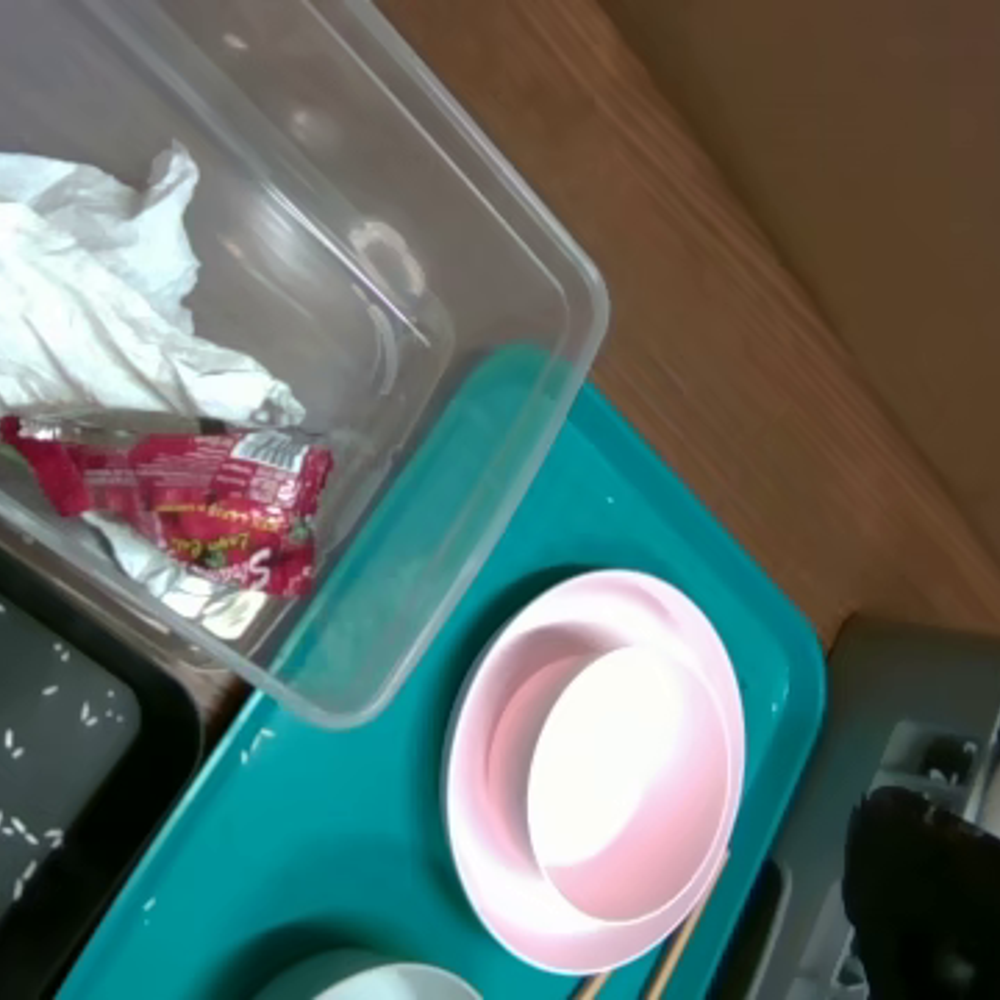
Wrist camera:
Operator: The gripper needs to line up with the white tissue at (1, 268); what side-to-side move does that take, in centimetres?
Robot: Left by 12.6 cm
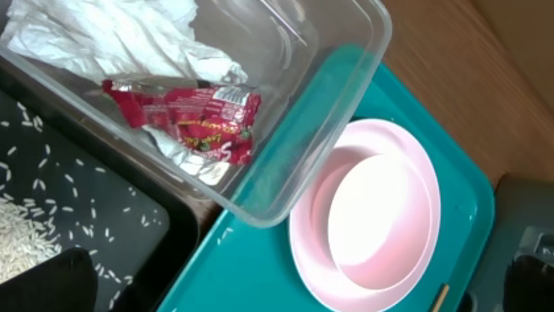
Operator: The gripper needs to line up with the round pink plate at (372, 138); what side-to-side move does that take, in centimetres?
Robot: Right by 6.8 cm
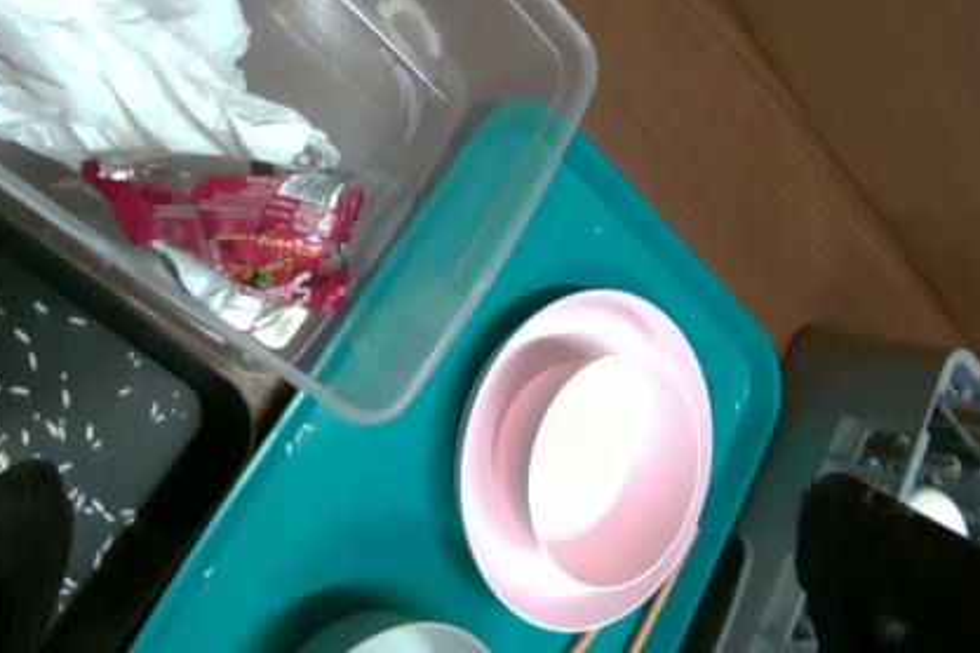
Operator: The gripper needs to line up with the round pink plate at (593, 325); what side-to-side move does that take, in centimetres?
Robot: Right by 8.8 cm
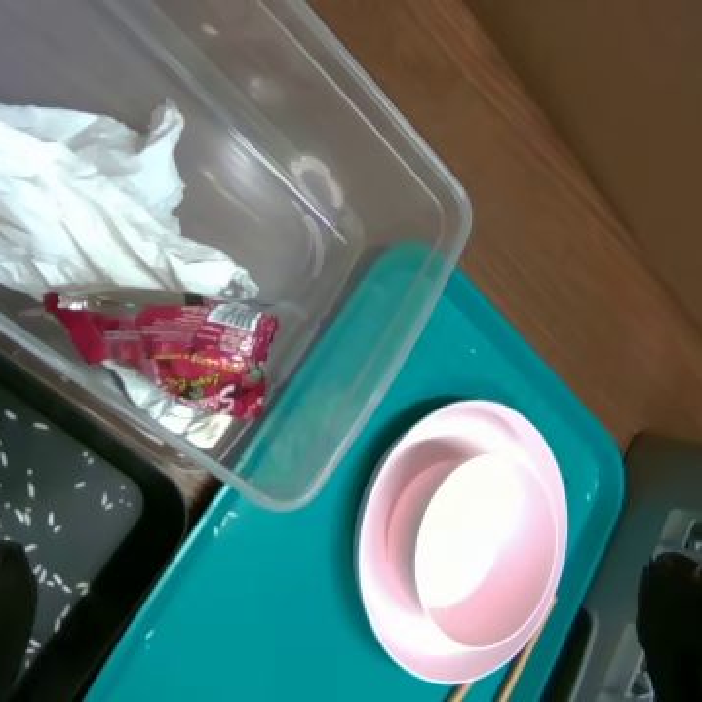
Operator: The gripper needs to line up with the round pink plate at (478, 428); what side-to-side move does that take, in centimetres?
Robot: Right by 9.5 cm
